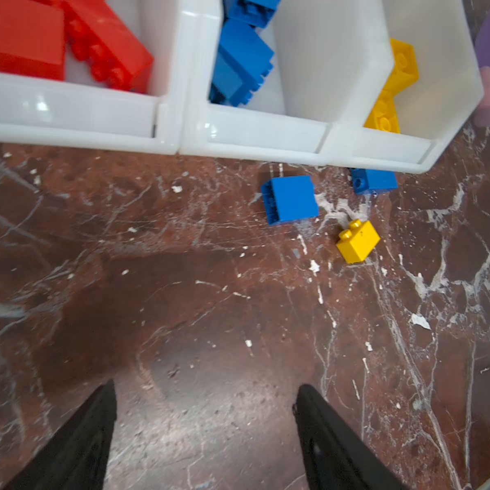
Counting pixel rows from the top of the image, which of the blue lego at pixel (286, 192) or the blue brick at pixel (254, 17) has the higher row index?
the blue lego
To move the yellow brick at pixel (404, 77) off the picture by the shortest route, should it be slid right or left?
right
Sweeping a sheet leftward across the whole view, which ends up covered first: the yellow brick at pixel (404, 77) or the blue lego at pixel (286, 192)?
the yellow brick
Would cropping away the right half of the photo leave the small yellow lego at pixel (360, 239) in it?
no
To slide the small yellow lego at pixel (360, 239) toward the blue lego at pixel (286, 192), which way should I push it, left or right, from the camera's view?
left
